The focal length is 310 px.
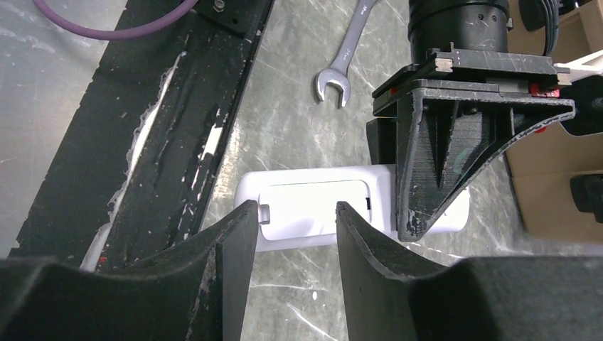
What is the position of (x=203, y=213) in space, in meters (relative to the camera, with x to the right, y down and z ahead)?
(-0.097, 0.042, 0.289)

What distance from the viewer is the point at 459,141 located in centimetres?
17.3

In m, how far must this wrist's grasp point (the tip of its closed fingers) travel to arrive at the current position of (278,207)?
0.02

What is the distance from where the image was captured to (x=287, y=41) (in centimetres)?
36.0

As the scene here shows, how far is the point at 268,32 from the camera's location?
350 millimetres

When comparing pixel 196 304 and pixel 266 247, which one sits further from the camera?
pixel 266 247

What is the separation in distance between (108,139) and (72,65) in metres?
0.07

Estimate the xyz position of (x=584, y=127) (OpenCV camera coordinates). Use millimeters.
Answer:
(189, -28, 208)

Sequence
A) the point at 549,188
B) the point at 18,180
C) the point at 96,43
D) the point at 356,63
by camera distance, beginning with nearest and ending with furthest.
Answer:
the point at 18,180 < the point at 96,43 < the point at 356,63 < the point at 549,188

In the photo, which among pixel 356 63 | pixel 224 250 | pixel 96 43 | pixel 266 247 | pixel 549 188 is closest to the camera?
pixel 224 250

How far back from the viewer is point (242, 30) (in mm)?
327

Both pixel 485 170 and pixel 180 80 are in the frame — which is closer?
pixel 180 80

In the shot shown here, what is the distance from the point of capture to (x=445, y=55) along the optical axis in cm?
15.5

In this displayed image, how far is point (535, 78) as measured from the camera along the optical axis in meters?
0.17

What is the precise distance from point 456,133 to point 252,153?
0.669 feet

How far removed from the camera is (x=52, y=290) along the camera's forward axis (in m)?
0.04

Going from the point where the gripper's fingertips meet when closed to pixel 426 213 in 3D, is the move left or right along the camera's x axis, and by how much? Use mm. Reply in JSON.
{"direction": "right", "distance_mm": 72}

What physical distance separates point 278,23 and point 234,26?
5.8 centimetres

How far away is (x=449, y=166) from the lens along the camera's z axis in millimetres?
172

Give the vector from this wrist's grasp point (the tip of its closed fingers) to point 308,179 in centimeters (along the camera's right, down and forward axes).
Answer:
(0.6, -1.3, 2.3)

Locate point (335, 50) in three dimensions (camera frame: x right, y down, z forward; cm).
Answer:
(3.6, -15.0, 38.9)

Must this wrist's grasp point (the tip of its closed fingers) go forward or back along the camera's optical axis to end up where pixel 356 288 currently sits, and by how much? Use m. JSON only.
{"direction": "back", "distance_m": 0.066}

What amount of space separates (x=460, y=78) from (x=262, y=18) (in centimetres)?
25.4

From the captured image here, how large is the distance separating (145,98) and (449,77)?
250 millimetres

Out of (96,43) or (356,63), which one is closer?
(96,43)

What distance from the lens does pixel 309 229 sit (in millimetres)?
168

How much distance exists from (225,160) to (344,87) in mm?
171
